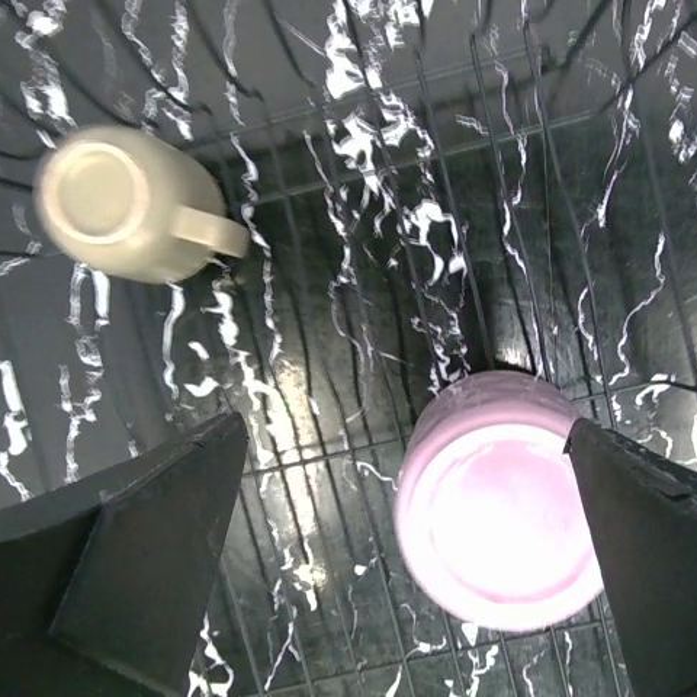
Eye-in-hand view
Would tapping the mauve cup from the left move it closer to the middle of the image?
No

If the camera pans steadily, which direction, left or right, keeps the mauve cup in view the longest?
Right

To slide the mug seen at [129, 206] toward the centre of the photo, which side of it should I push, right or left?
Left

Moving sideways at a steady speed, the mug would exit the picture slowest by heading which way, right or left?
Right

